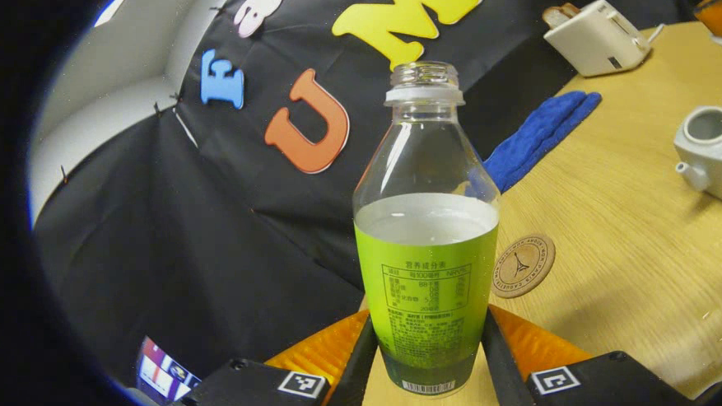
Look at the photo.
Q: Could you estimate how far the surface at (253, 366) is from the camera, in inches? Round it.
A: ~3 in
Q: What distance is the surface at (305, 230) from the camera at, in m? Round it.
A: ~0.90 m
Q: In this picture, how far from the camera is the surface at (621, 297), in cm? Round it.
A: ~11 cm
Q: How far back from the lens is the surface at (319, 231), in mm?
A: ~882 mm
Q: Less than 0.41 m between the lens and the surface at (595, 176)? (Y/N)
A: Y
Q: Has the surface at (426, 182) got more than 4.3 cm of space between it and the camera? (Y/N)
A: Y
